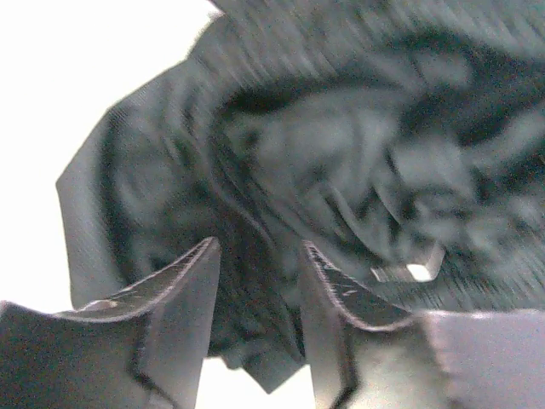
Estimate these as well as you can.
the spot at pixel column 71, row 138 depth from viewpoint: 6 inches
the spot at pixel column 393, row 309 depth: 3 inches
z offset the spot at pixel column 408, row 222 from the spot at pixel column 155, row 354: 5 inches
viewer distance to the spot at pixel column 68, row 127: 6 inches
